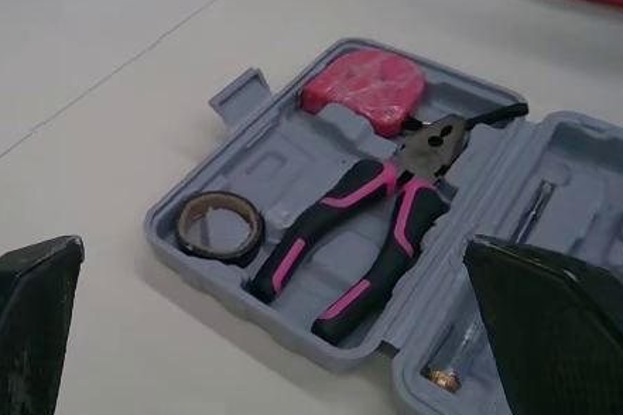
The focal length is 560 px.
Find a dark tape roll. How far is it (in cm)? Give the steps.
Pixel: (204, 202)
Endpoints: (177, 217), (263, 235)
Apparent size = sqrt((263 - 177)**2 + (235 - 217)**2) = 88 px
Real size ~ 4.2 cm
Distance = focal length * real size / apparent size = 560 * 4.2 / 88 = 26.7 cm
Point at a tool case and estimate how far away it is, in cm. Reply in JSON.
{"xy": [283, 155], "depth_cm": 29.7}
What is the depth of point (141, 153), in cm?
32.0
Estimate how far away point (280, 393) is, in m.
0.22
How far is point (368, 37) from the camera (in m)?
0.38
